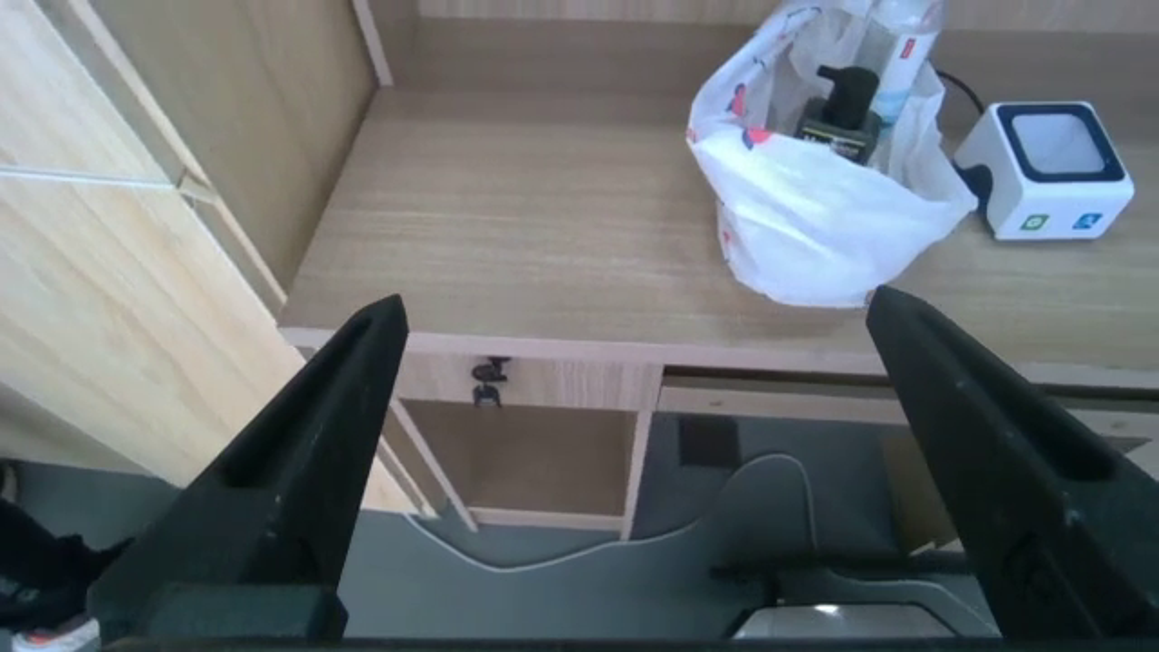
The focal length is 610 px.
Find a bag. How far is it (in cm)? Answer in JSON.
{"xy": [830, 223], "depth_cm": 43.5}
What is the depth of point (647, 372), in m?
0.539
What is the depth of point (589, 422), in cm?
109.3
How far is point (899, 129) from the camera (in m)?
0.556
